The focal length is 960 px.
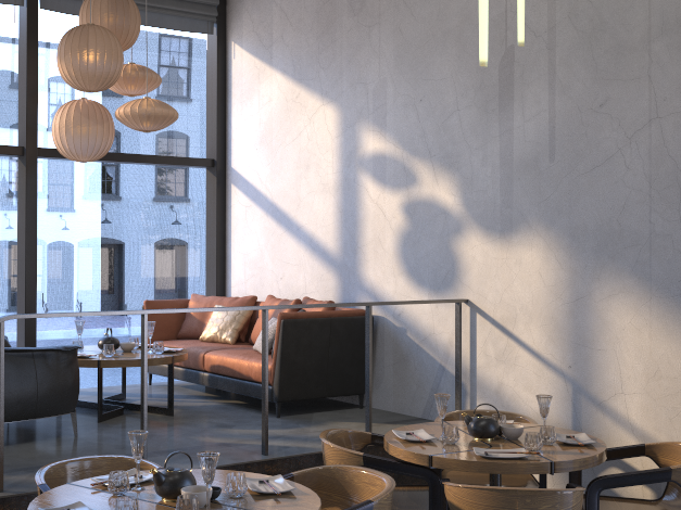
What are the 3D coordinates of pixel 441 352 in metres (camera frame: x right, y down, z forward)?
(0.69, 0.67, 6.67)

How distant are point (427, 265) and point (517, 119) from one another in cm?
124

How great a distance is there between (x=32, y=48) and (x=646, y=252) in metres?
5.15

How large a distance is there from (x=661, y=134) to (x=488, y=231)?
137 centimetres

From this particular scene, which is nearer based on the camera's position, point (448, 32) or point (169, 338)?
point (448, 32)

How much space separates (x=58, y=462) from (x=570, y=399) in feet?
9.98

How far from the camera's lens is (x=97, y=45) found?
652 centimetres

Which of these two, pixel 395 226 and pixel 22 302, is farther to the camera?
pixel 22 302

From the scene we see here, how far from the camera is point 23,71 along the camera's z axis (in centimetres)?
784

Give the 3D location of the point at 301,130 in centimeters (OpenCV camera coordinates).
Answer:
(-33, -103, 799)

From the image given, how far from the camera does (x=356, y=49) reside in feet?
24.3

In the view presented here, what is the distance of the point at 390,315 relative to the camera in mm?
7090

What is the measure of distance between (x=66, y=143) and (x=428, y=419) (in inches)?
129

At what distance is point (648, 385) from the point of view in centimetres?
538

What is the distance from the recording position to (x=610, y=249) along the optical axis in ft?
18.3

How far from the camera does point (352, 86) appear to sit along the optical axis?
24.4 ft

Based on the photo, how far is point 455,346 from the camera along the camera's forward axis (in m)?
6.45

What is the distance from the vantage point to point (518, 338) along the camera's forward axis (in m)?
6.12

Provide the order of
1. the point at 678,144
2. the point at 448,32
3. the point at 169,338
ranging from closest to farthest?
the point at 678,144 < the point at 448,32 < the point at 169,338

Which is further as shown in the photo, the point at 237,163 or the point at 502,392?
the point at 237,163

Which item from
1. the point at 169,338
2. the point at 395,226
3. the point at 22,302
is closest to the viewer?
the point at 395,226

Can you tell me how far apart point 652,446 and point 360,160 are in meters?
3.22

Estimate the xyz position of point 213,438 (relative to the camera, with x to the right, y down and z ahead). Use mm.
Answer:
(-791, 1143, 5965)
